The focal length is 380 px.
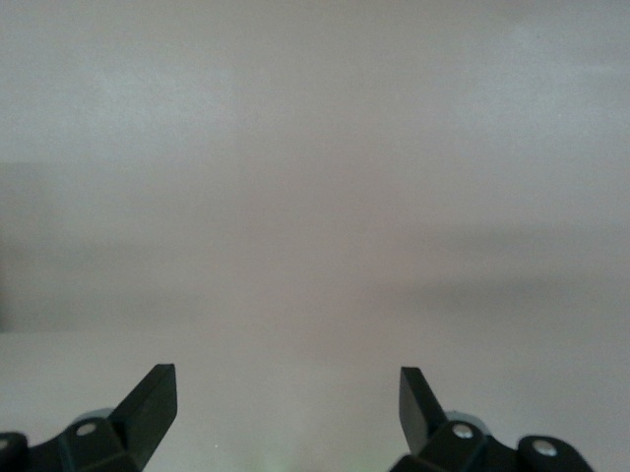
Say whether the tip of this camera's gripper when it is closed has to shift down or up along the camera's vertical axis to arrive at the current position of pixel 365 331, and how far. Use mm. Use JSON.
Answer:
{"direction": "down", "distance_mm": 80}

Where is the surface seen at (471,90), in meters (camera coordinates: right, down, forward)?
(0.198, -0.189, 0.488)

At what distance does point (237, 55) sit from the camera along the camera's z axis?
48.3 cm

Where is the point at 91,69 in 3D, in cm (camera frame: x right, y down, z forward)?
(-29.4, -21.9, 49.0)

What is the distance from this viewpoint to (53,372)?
58.4cm

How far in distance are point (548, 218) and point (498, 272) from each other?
100mm

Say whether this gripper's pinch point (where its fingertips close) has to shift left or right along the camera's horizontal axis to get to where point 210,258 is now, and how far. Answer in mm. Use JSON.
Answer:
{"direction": "left", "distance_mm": 142}

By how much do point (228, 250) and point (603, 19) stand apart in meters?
0.56

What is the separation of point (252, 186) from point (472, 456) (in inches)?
18.10

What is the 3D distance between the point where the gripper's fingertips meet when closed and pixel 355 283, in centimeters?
38.8

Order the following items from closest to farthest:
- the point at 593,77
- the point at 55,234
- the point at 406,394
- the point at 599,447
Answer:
the point at 406,394 < the point at 593,77 < the point at 55,234 < the point at 599,447

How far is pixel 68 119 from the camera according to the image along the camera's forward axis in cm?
50.3

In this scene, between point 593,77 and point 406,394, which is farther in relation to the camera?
point 593,77

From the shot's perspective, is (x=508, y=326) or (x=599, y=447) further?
(x=599, y=447)

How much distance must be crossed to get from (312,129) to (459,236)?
24.9 centimetres

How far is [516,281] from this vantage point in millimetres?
541

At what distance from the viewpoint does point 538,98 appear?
0.49 metres

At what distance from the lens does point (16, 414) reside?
601mm

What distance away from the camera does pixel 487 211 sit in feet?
1.71

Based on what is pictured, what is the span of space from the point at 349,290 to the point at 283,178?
0.18 m

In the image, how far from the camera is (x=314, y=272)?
1.782ft

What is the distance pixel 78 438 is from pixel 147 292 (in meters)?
0.49

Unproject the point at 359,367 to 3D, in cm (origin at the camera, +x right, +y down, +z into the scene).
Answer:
(6.4, 19.6, 57.4)

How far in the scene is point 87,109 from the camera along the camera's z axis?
500 mm

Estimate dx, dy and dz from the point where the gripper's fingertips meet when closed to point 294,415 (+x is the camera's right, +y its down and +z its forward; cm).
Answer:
(-2.5, 22.0, 43.1)

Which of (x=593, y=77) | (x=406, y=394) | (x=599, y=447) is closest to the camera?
(x=406, y=394)

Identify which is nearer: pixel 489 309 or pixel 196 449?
pixel 489 309
